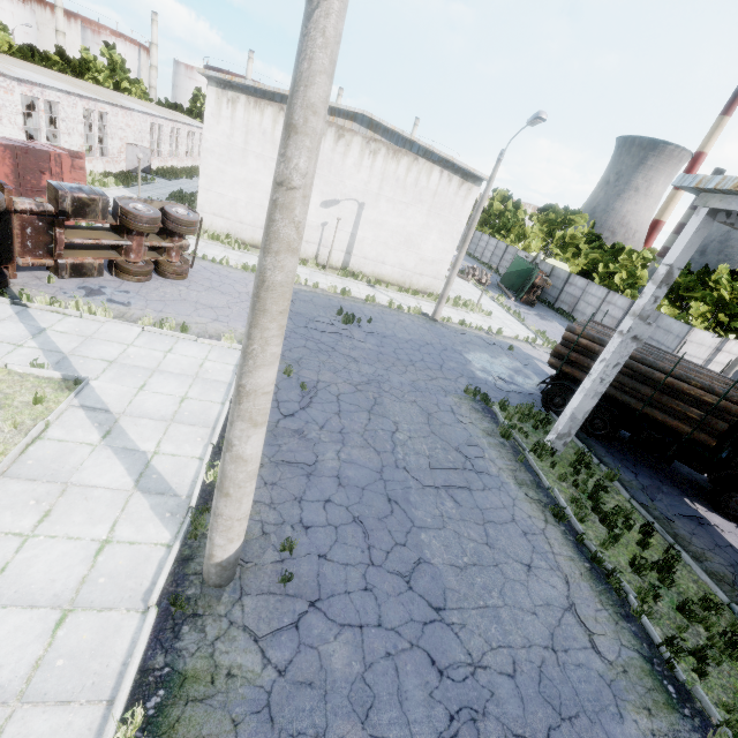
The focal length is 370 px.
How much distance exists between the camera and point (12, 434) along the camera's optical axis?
687cm

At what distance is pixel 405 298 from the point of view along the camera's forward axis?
2400 centimetres

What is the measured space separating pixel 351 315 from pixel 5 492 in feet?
45.2

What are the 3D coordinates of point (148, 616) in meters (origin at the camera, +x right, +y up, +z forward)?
(-2.96, -3.32, 4.95)

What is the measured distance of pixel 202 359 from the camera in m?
10.9

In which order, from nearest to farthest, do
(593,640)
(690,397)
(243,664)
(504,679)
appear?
(243,664), (504,679), (593,640), (690,397)

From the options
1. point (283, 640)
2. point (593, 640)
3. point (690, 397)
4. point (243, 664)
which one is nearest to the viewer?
point (243, 664)

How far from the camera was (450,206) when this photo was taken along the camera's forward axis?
23.8 meters

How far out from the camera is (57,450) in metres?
6.86

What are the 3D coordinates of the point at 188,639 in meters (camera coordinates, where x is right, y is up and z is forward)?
(-2.44, -3.65, 4.98)

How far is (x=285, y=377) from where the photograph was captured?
11.2m

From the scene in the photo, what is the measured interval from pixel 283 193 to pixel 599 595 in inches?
373

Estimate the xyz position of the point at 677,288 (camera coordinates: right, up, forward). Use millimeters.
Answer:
(24294, 6312, 29062)

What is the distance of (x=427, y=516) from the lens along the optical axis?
819cm

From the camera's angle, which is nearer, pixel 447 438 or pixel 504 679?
pixel 504 679

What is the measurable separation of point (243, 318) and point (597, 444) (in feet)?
46.6

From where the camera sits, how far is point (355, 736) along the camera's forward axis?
4637 mm

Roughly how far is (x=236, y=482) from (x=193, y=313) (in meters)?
10.4

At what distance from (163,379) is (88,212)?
696cm

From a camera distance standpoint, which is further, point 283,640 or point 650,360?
point 650,360

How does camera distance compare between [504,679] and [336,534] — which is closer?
[504,679]

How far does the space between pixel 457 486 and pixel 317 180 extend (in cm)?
1982

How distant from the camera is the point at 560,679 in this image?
599cm
